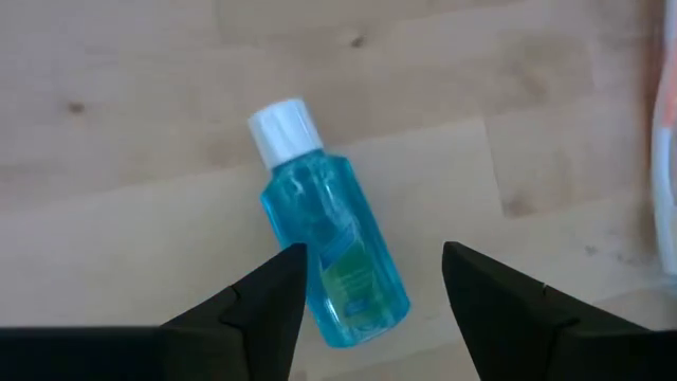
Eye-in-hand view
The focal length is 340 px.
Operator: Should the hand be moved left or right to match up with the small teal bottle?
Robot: Left
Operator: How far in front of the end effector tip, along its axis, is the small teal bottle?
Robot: Around 1.4 cm
